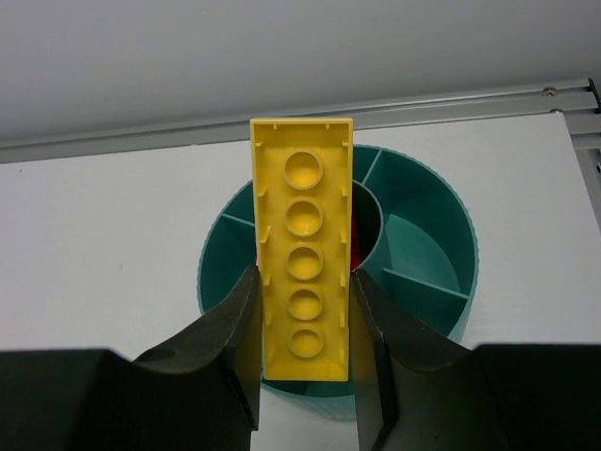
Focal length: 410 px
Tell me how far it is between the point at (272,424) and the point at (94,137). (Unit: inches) ~16.5 inches
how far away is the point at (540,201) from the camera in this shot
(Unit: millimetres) ~295 millimetres
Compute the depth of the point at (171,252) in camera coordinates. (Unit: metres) ~0.361 metres
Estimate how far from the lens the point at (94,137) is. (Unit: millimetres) ~511 millimetres
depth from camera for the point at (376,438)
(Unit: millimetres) ~92 millimetres
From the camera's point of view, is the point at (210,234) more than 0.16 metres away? yes
